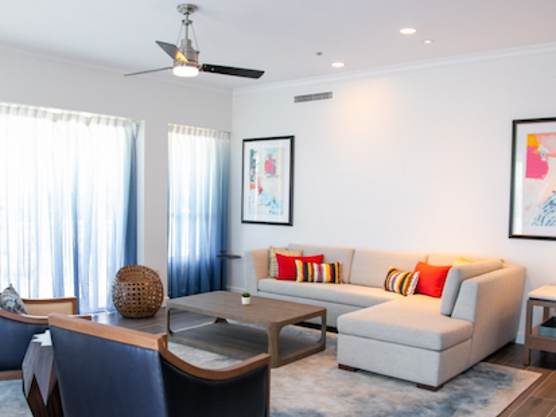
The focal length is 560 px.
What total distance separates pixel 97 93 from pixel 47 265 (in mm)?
1941

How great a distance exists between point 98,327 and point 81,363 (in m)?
0.23

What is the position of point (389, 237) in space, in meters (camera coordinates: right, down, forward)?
(1.23, 0.32, 6.34)

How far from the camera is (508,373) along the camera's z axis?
4510 mm

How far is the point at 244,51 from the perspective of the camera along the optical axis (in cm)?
553

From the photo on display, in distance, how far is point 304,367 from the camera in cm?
448

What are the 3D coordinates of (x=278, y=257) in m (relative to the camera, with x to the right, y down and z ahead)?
(0.00, 0.56, 6.43)

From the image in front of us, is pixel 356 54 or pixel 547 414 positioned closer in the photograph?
pixel 547 414

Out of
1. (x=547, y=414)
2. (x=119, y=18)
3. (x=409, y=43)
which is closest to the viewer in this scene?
(x=547, y=414)

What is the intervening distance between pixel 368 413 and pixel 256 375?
1.26m

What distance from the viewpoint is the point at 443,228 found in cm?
597

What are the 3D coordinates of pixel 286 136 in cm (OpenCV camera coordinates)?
(9, -91, 716)

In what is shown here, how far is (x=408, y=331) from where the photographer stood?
4.15m

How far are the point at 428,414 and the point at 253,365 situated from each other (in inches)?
60.8

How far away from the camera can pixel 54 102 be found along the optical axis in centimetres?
565

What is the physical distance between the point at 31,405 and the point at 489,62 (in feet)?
16.5

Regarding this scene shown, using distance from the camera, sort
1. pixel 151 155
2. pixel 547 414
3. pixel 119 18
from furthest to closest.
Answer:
pixel 151 155, pixel 119 18, pixel 547 414

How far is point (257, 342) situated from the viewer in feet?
16.4

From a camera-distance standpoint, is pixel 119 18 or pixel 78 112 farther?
pixel 78 112

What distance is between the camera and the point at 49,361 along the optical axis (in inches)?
112

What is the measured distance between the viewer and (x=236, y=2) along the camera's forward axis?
4.10 metres

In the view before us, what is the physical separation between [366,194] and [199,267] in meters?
2.42
